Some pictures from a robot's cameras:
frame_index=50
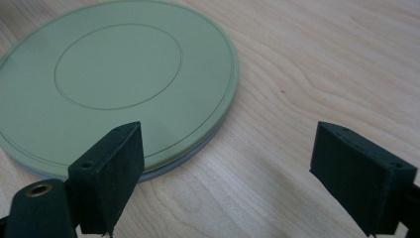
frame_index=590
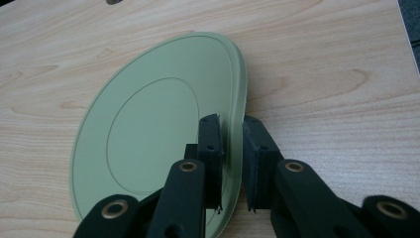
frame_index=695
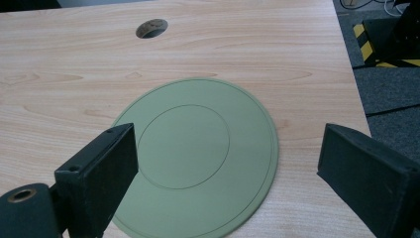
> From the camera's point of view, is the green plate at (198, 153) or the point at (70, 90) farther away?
The point at (70, 90).
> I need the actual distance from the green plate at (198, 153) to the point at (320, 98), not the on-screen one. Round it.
5 inches.
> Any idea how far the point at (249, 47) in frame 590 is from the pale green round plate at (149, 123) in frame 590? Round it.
4 inches.
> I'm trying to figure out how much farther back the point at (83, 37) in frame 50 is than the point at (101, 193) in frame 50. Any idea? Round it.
4 inches.
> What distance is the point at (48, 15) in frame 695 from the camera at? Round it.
16 inches.
